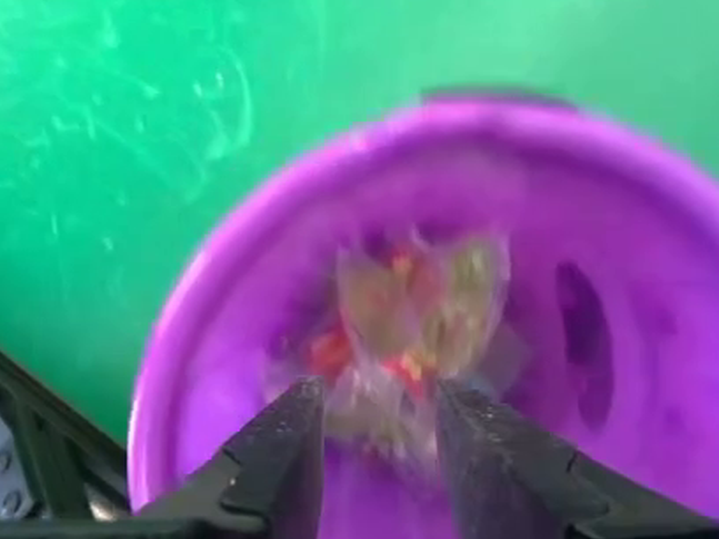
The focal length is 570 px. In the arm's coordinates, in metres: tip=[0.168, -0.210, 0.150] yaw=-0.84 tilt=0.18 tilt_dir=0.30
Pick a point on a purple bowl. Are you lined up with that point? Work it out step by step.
Purple bowl: pixel (659, 316)
Where the gripper would land: (326, 283)
Error right in the picture ≈ 0.090 m
Error up in the picture ≈ 0.005 m (measured in the arm's xy plane; from this camera angle, the point appears below the landing spot)
Picture right, in the arm's axes = (cos(yaw), sin(yaw)) = (cos(-0.84), sin(-0.84)) = (0.667, -0.745)
Picture up, in the arm's axes = (-sin(yaw), cos(yaw)) = (0.745, 0.667)
Move = error right * picture right + error up * picture up = 0.090 * (0.667, -0.745) + 0.005 * (0.745, 0.667) = (0.064, -0.064) m
New position = tip + move = (0.168, -0.210) + (0.064, -0.064) = (0.232, -0.274) m
Length of the move = sqrt(0.064^2 + (-0.064)^2) = 0.091 m
Lined up (within 0.02 m)? 0.091 >= 0.02, so no
